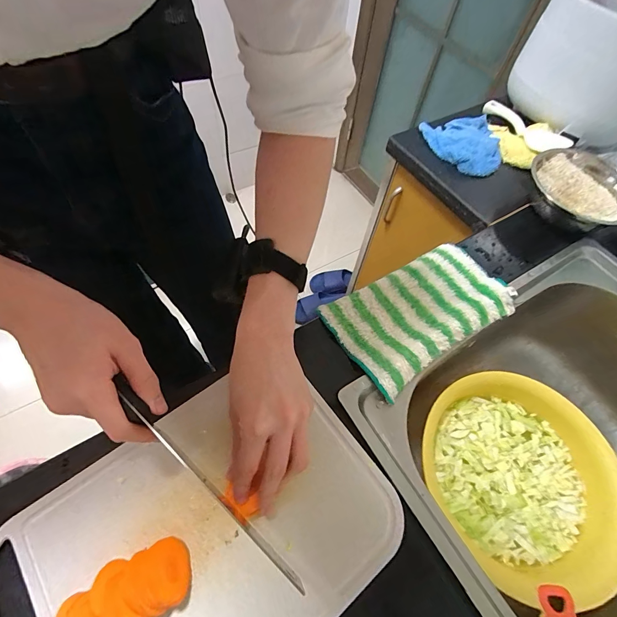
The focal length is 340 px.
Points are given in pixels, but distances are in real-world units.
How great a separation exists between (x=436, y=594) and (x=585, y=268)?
1.702 ft

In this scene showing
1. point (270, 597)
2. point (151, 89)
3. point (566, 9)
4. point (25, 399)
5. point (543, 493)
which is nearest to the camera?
point (270, 597)

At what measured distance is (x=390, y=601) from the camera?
1.015ft

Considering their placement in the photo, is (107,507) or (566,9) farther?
(566,9)

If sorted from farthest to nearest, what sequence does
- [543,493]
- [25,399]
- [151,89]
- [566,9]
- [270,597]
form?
[25,399] > [566,9] > [543,493] > [151,89] > [270,597]

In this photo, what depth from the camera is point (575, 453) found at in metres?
0.51

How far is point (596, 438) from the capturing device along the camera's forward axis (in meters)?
0.49

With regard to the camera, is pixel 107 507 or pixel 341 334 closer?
pixel 107 507

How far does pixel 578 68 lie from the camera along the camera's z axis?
608 millimetres

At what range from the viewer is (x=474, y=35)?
912mm

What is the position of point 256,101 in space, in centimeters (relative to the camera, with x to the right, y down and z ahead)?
(-5.0, -19.9, 32.7)

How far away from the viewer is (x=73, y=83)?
1.038 feet

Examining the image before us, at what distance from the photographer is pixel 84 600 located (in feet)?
0.90

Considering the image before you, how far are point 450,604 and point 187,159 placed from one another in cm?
58.3

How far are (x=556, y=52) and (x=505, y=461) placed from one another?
723 mm

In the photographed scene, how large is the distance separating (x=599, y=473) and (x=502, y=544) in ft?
0.58

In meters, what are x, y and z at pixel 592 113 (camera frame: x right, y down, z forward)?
(0.517, -0.354, 0.616)

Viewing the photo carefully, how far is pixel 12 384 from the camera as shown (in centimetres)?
135.2

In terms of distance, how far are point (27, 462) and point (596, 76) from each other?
1419 millimetres

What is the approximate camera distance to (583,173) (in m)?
0.55

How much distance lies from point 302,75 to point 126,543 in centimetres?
44.9

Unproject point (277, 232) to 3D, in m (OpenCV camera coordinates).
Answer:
(-0.031, -0.076, 0.341)

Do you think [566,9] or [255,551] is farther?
[566,9]
